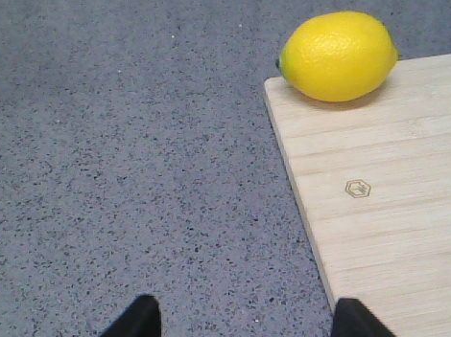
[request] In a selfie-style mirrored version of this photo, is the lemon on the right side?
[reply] no
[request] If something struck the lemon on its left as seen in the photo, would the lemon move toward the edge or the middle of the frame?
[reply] the edge
